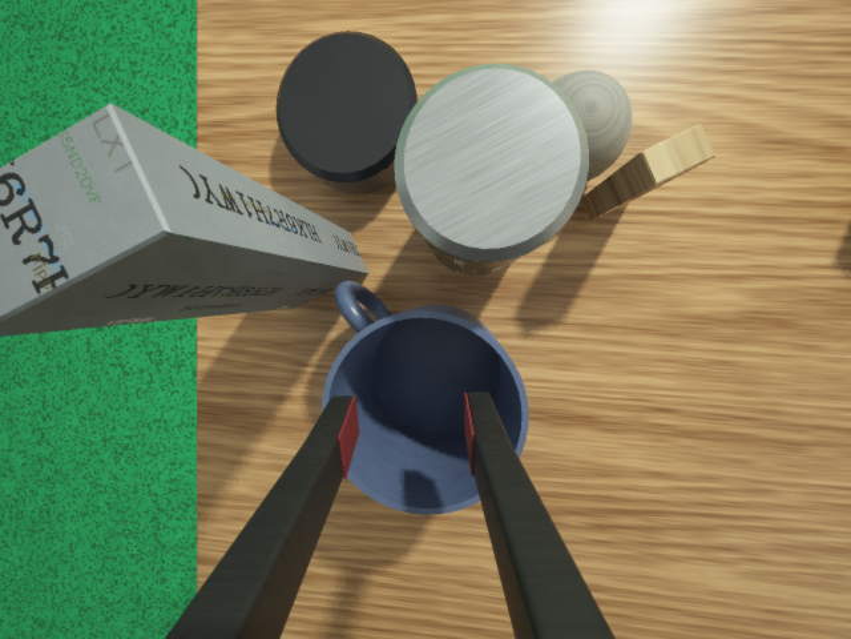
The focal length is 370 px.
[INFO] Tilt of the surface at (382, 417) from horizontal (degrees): 89
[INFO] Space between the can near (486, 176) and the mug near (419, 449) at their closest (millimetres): 22
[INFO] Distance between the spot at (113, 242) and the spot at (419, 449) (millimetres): 188
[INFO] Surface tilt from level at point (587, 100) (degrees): 8
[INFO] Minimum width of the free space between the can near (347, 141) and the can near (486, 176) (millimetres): 25
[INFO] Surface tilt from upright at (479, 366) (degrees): 90
